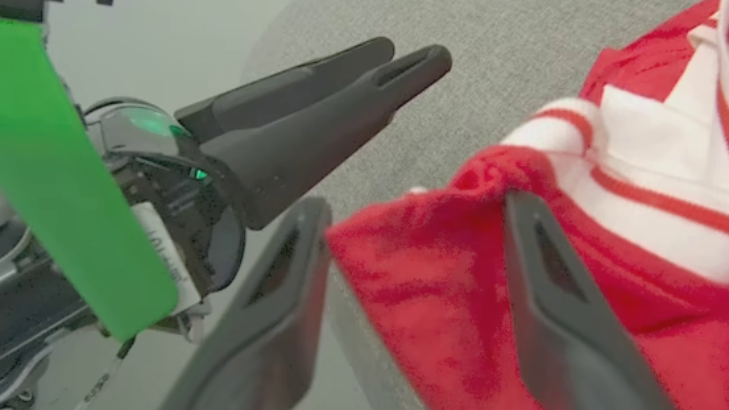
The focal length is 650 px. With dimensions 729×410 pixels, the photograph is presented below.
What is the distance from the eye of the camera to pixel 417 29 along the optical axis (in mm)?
298

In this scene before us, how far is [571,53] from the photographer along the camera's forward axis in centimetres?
23.0

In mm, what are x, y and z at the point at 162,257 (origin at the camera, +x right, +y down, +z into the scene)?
(-54, 14, 179)

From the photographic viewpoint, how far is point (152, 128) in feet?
0.604

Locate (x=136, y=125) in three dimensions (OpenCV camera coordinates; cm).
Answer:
(-6.3, -2.2, 18.3)

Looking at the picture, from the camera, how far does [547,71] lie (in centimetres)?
23.2

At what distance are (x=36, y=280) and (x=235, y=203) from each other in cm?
5.7

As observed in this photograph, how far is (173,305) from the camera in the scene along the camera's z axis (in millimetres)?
179

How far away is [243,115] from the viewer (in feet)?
0.657

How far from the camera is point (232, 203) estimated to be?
190 millimetres

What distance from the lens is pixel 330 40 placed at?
344 millimetres

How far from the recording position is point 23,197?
15.0 cm

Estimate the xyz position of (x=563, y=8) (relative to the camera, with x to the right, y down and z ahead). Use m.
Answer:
(0.078, -0.076, 0.247)
